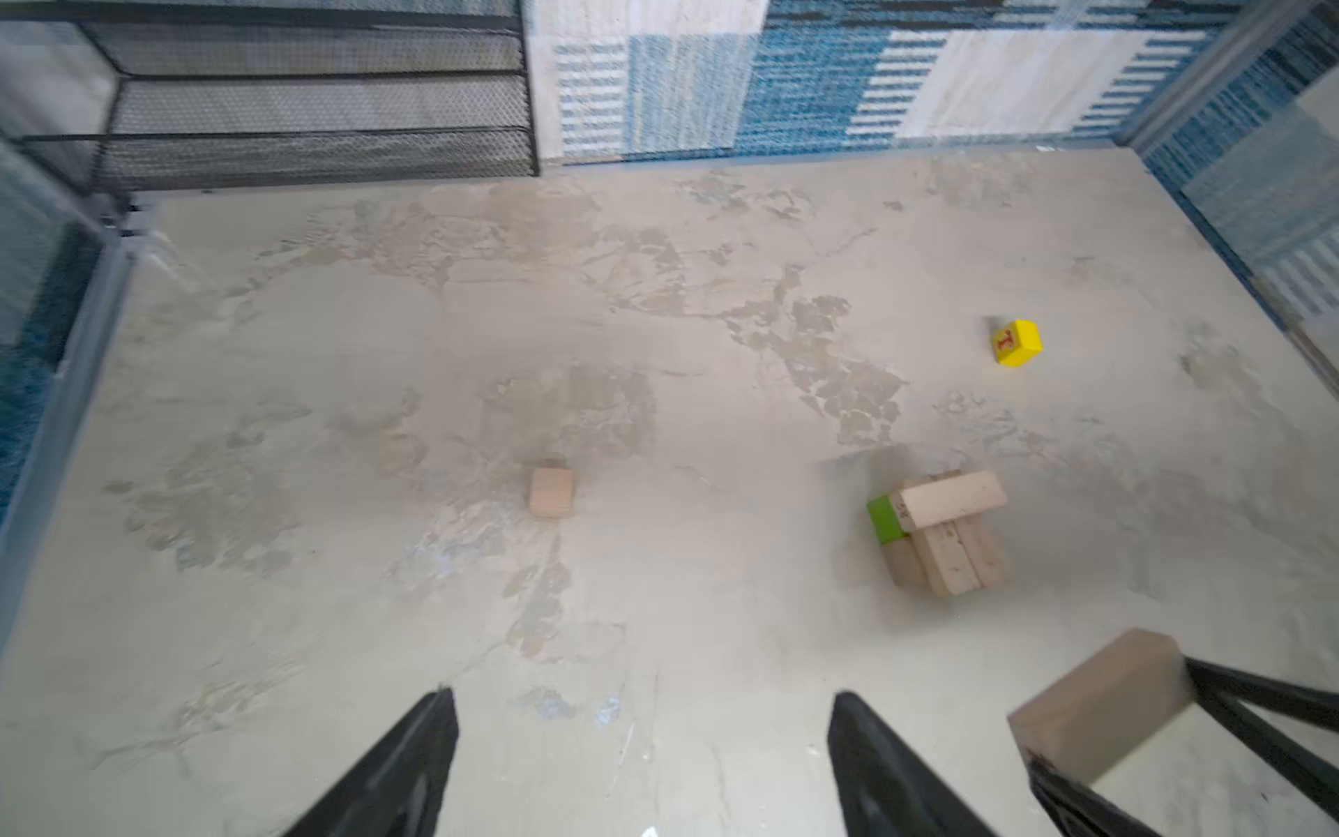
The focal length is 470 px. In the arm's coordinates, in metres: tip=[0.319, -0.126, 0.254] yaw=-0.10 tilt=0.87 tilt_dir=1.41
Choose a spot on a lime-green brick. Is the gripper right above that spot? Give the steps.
Lime-green brick: pixel (890, 533)
Where the gripper would land: (610, 634)
Offset right in the picture ≈ 0.206 m
Offset up in the picture ≈ 0.063 m
Picture right, in the arm's axes = (cos(yaw), sin(yaw)) = (cos(-0.10), sin(-0.10)) = (0.995, -0.100)
Picture up, in the arm's axes = (-sin(yaw), cos(yaw)) = (0.100, 0.995)
Move = offset right * picture right + offset up * picture up = 0.206 * (0.995, -0.100) + 0.063 * (0.100, 0.995) = (0.211, 0.042) m
New position = tip + move = (0.319, -0.126) + (0.211, 0.042) = (0.530, -0.084) m
Length of the move = sqrt(0.211^2 + 0.042^2) = 0.215 m
Lined up (within 0.02 m)? 0.215 >= 0.02, so no
